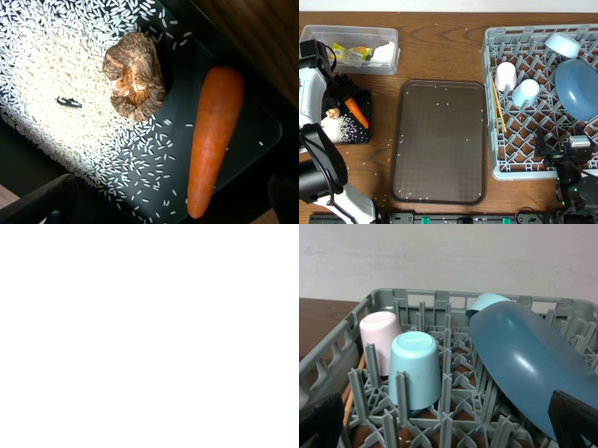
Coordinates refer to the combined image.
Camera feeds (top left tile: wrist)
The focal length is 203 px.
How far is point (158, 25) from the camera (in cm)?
15.5
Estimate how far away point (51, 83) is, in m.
0.17
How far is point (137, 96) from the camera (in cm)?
15.4
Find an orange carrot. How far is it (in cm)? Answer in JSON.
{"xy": [212, 137], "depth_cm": 14.4}
